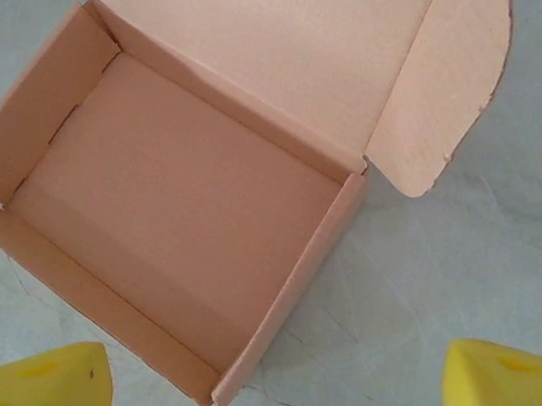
**Question:** Which is closer: the box at x=169, y=206, point x=447, y=0? Don't guess: give "skip" if it isn't shown.
**Answer:** Point x=447, y=0.

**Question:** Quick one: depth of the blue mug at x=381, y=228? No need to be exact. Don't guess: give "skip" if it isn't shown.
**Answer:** skip

